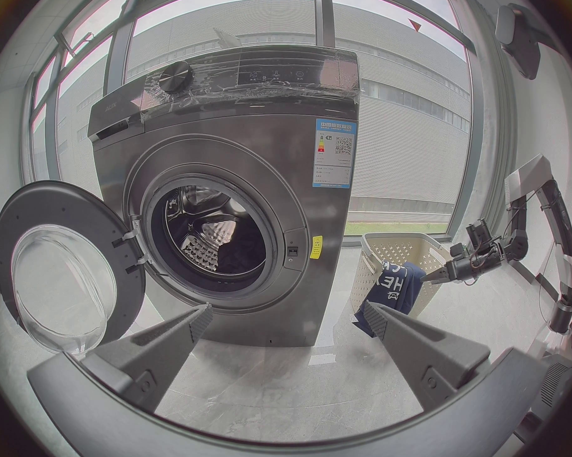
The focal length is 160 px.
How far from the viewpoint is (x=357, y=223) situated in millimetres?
1176

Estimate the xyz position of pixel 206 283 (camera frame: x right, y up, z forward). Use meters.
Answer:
(-0.224, -0.155, 0.422)

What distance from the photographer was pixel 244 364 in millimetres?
480

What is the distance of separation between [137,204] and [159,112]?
0.209 m

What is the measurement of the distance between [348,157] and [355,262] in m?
0.918

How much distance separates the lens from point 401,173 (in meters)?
1.004

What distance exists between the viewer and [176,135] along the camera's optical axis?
0.223 metres

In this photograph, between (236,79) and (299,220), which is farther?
(299,220)

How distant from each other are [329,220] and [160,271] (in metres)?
0.461

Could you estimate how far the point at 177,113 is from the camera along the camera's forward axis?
20.2 centimetres

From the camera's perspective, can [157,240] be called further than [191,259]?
No

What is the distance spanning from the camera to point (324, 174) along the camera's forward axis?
256 mm

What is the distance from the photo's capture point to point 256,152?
242 mm

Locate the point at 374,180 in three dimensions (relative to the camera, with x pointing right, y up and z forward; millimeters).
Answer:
(616, 335, 1028)

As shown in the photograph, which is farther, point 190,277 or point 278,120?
point 190,277

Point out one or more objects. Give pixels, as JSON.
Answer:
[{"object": "drum", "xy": [207, 234]}, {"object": "door", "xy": [59, 265]}]

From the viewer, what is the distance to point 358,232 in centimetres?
120.4

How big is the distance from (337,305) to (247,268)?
497 mm
